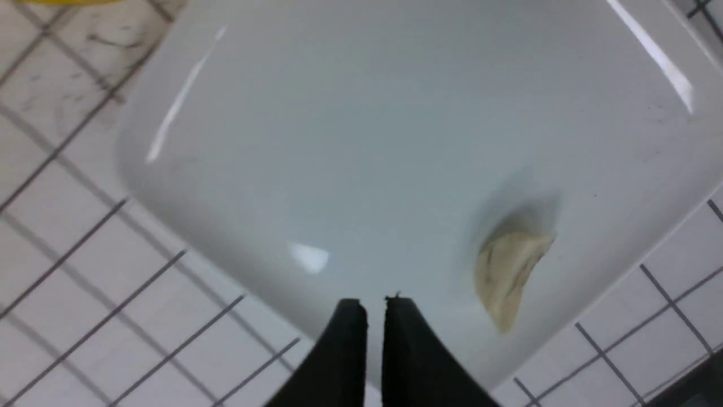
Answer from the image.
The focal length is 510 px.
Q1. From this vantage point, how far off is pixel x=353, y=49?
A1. roughly 9.1 in

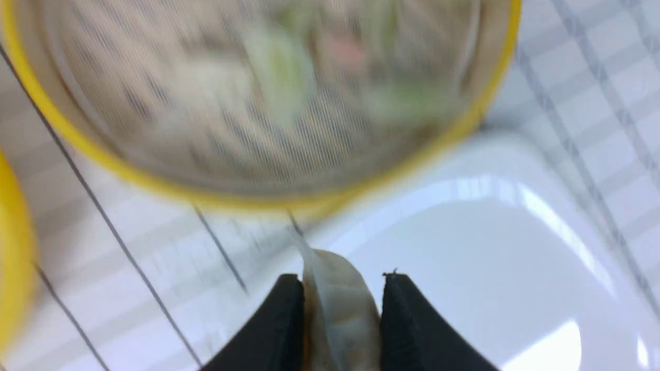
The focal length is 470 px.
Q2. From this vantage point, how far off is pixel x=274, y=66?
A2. roughly 9.5 in

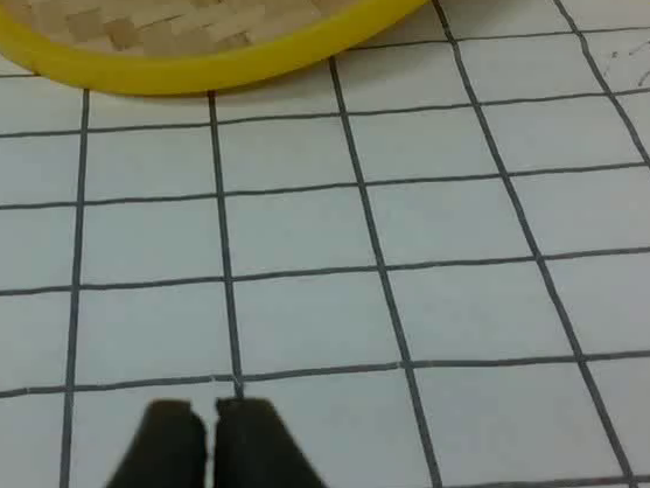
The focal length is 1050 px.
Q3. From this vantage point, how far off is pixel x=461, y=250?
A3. roughly 13.1 in

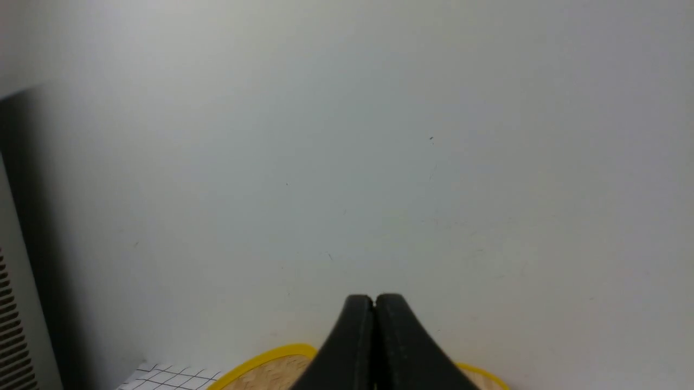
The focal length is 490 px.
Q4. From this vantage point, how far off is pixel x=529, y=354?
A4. roughly 26.2 in

